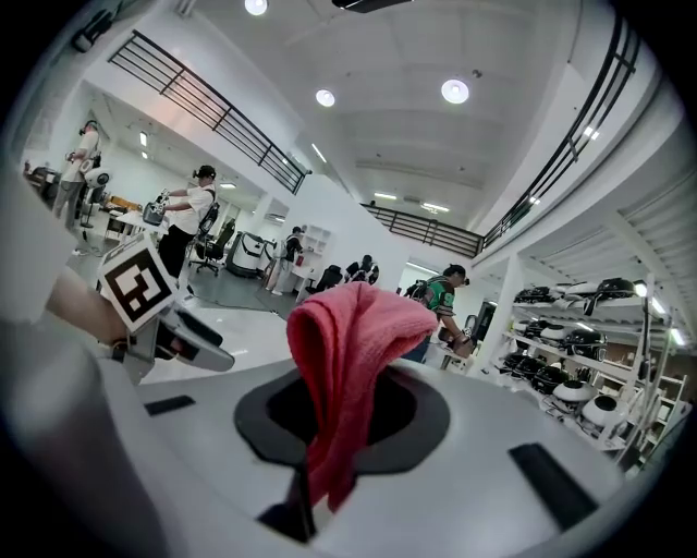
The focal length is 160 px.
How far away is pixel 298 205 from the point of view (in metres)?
4.314

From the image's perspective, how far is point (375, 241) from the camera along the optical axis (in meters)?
3.628

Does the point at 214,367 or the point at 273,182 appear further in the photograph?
the point at 273,182

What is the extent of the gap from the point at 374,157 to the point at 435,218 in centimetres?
414.3

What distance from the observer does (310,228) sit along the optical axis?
4065 mm

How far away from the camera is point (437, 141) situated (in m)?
3.662

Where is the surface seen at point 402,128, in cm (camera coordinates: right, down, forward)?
(158.4, -428.3, 377.0)

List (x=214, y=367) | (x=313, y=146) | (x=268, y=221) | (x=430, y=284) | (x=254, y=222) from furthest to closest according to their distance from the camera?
(x=268, y=221) → (x=313, y=146) → (x=254, y=222) → (x=430, y=284) → (x=214, y=367)

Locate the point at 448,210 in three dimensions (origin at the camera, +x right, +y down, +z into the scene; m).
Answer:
(4.391, -2.745, 6.341)

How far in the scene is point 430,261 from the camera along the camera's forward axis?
4421mm

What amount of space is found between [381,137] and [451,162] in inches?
94.06

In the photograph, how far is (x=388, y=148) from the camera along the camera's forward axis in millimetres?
4769

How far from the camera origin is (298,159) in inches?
195.42

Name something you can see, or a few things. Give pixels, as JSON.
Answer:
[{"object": "cloth", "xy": [352, 350]}]

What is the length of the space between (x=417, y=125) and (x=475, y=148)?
1.749 m

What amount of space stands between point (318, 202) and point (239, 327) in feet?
13.685

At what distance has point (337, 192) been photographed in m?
3.987

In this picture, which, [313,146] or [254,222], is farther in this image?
[313,146]
